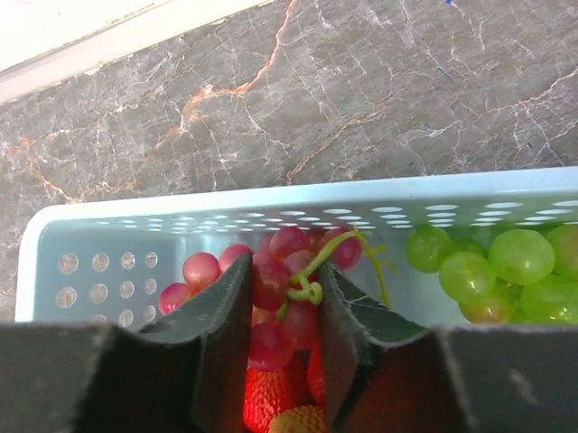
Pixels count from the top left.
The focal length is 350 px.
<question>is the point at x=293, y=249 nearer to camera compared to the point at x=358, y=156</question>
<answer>yes</answer>
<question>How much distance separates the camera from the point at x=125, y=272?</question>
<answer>In this image, the depth of the point at x=125, y=272 is roughly 6.9 in.</answer>
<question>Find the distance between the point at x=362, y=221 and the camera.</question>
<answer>From where the picture was taken, the point at x=362, y=221 is about 5.1 in away.</answer>
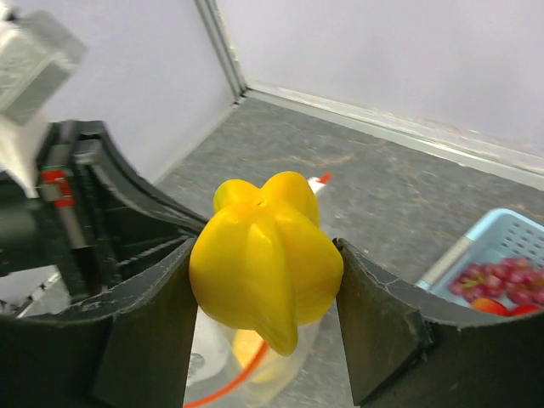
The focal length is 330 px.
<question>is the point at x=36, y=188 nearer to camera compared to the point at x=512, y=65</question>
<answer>yes</answer>
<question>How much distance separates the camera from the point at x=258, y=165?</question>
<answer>In this image, the depth of the point at x=258, y=165 is roughly 27.0 in.</answer>
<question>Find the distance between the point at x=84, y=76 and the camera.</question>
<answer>From where the picture was taken, the point at x=84, y=76 is about 24.4 in away.</answer>
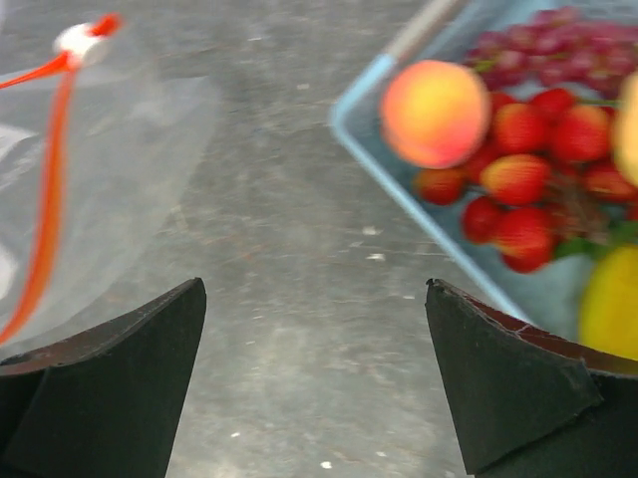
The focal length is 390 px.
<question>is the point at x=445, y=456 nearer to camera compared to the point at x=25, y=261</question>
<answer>yes</answer>
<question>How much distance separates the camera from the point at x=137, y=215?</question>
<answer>In this image, the depth of the point at x=137, y=215 is roughly 17.5 in.</answer>
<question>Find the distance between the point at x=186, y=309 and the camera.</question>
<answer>From where the picture was taken, the point at x=186, y=309 is about 5.1 in away.</answer>
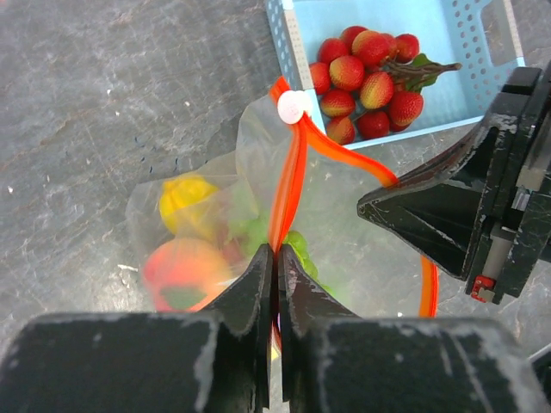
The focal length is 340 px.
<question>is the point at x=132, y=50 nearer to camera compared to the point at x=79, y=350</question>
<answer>no</answer>
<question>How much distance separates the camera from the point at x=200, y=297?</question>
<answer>In this image, the depth of the point at x=200, y=297 is roughly 10.6 in.</answer>
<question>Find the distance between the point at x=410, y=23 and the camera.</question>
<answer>From where the picture was taken, the point at x=410, y=23 is about 18.1 in away.</answer>
